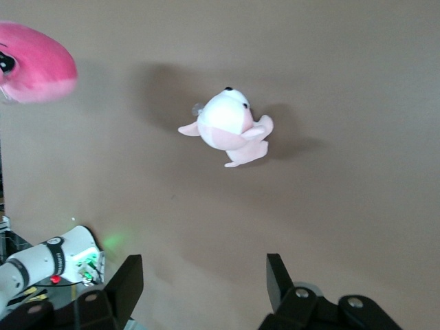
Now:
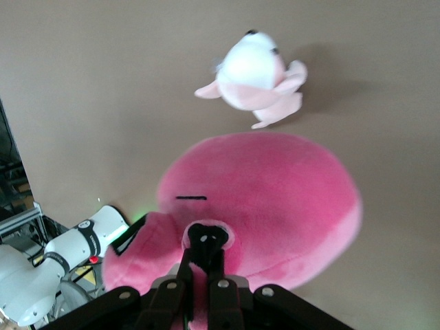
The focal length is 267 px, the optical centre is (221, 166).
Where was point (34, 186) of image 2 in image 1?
[8, 201]
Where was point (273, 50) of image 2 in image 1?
[244, 104]
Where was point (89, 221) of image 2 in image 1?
[59, 239]
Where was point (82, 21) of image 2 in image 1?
[92, 57]
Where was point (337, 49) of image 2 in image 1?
[298, 111]
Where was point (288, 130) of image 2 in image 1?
[255, 172]
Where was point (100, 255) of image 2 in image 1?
[63, 275]
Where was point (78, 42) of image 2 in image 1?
[84, 73]
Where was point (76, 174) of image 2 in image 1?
[55, 192]
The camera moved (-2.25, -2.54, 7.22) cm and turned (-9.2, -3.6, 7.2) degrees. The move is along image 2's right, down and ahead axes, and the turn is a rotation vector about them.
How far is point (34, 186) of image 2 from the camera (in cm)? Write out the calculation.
Same point in image 1: (8, 201)
Lens distortion: small
Without the rotation = (8, 201) rotated by (9.2, 3.6, -7.2) degrees = (40, 181)
Parallax in x = 40 - 34 = 6 px, too small to triangulate
Estimated depth: about 131.6 cm
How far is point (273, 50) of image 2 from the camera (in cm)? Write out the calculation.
Same point in image 1: (244, 104)
Lens distortion: small
Without the rotation = (244, 104) rotated by (9.2, 3.6, -7.2) degrees = (251, 52)
Parallax in x = 251 - 273 = -22 px
Pixels from centre = 251 - 221 = 30 px
Depth = (focal length * move right - pixels from centre * move ahead) / parallax = (267 * (-2.25) - 30 * 7.22) / (-22) = (-600.75 - 216.6) / (-22) = -817.35 / (-22) = 37.2 cm
